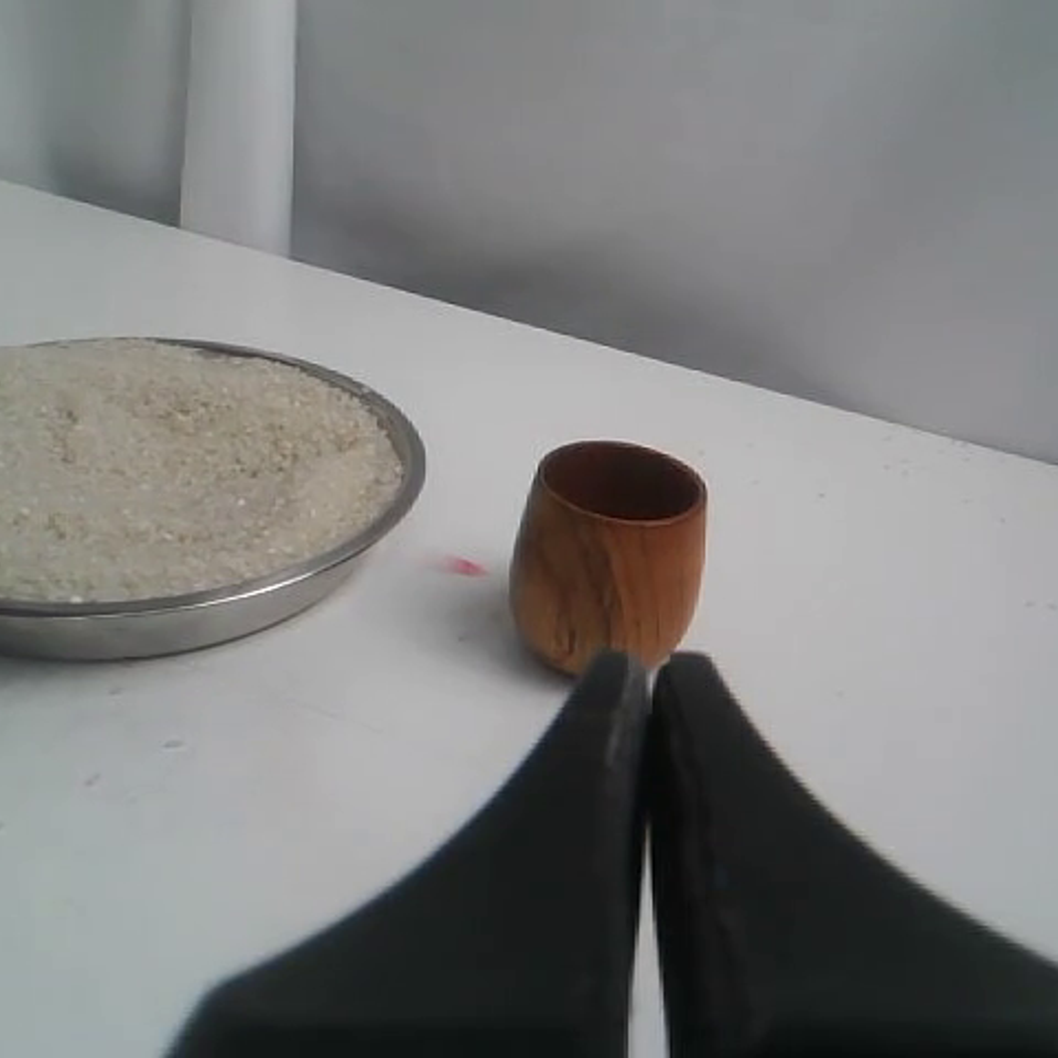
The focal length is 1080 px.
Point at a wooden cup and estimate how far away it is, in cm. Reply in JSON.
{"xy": [607, 560], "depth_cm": 37.8}
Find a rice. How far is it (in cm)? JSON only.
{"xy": [113, 468], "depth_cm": 43.8}
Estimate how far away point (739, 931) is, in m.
0.067
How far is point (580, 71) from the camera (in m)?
0.714
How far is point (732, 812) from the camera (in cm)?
8.5
